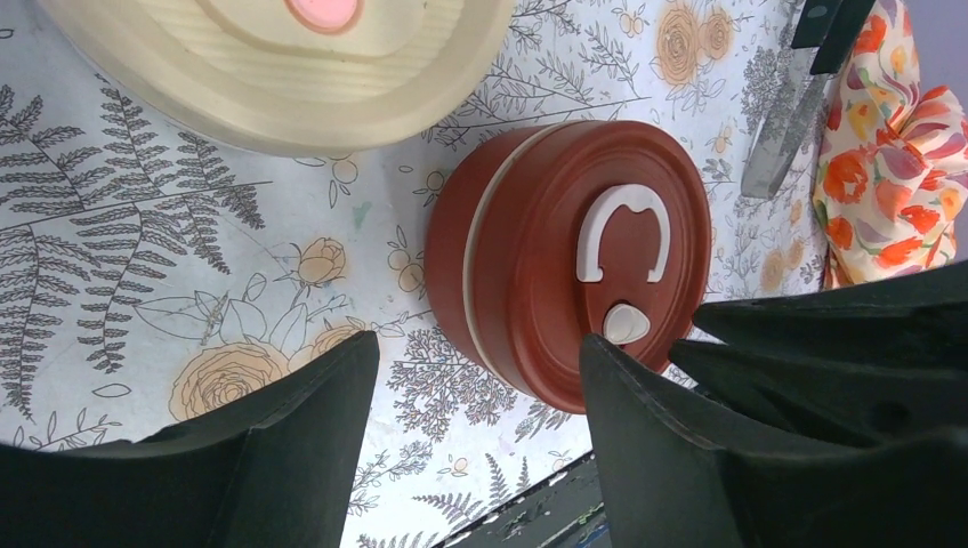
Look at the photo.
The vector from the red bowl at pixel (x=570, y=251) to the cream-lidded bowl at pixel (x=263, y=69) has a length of 108 mm.
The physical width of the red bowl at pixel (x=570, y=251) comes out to 124 mm.
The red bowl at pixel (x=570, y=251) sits 172 mm from the camera.
